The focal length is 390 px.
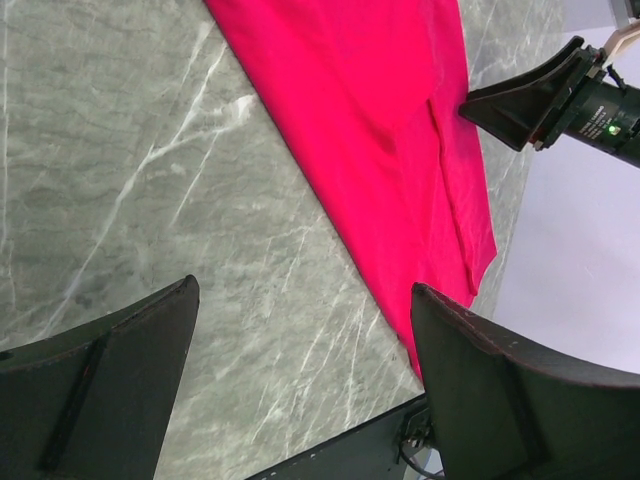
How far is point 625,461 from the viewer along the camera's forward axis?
1.95 inches

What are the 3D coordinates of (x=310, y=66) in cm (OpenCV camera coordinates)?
(-0.5, -11.6, 25.6)

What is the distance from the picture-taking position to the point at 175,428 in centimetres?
24.0

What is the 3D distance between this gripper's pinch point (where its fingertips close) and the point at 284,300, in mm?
147

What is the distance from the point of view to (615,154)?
0.389 metres

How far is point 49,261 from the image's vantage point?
0.555 ft

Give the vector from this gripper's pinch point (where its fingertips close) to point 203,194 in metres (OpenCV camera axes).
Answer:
(-0.059, -0.045, 0.072)

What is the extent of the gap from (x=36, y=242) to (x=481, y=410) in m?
0.178

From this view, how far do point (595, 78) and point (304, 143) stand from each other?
287 mm

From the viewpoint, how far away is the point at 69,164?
168 mm

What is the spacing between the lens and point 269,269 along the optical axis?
0.274 m

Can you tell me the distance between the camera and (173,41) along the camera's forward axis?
0.190 meters

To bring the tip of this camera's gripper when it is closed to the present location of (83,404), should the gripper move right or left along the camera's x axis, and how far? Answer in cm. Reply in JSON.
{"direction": "left", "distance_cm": 4.2}

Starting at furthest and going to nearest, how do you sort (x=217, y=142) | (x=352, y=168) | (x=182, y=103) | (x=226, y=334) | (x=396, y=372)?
(x=396, y=372), (x=352, y=168), (x=226, y=334), (x=217, y=142), (x=182, y=103)

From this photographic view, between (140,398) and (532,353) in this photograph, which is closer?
(532,353)

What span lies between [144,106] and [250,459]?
0.261 metres

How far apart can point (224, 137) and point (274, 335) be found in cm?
14.8

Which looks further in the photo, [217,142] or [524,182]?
[524,182]

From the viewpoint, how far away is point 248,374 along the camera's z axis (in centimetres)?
27.9

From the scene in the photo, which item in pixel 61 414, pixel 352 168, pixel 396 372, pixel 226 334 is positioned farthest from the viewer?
pixel 396 372

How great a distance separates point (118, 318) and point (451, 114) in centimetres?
41.9

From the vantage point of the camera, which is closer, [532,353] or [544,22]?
[532,353]

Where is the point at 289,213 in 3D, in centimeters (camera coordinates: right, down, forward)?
(-2.1, -2.1, 27.8)

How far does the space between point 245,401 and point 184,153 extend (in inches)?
7.09

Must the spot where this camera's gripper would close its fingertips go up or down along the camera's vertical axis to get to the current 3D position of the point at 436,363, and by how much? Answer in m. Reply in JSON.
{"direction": "down", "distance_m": 0.018}

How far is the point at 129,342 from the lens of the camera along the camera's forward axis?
0.318 ft

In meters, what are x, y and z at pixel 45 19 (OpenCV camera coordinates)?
(-0.107, -0.087, 0.151)
